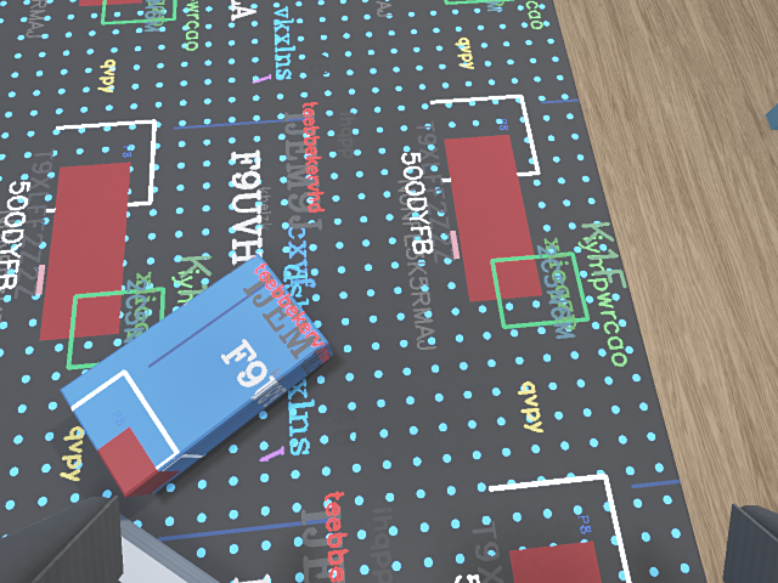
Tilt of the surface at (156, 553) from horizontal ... 89 deg
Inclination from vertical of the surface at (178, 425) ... 90 deg
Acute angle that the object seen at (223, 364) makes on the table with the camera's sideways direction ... 39 deg
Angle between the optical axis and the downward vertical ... 19 deg
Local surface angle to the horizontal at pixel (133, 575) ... 0 deg
